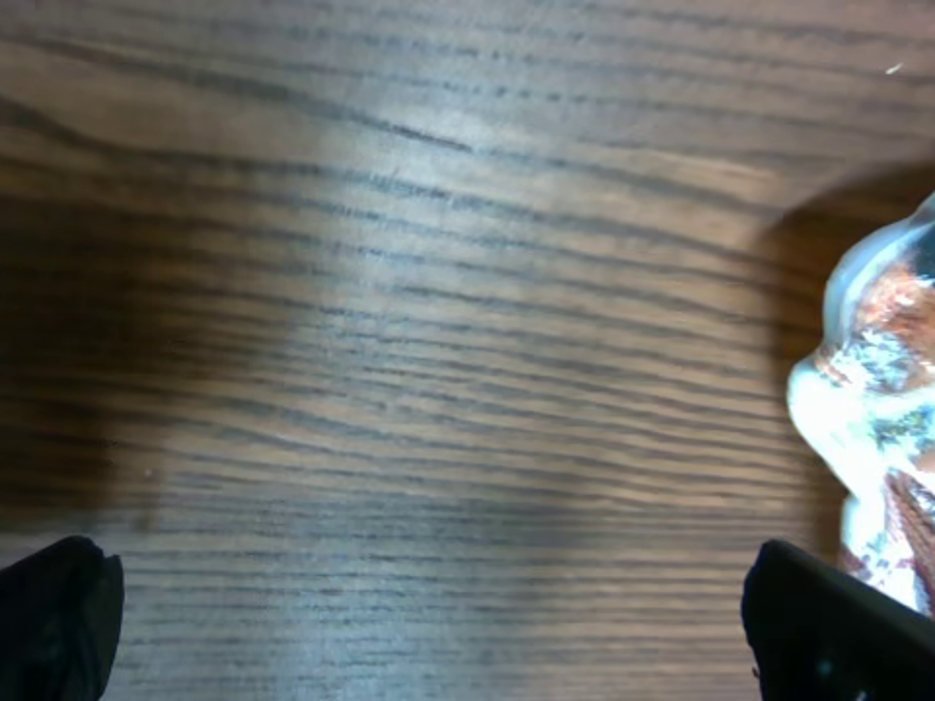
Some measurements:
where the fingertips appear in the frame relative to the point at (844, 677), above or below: above
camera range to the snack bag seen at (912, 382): 12.4 cm
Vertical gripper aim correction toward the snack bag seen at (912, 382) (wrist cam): up
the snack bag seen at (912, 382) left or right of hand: right
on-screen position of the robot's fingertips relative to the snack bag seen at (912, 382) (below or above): below
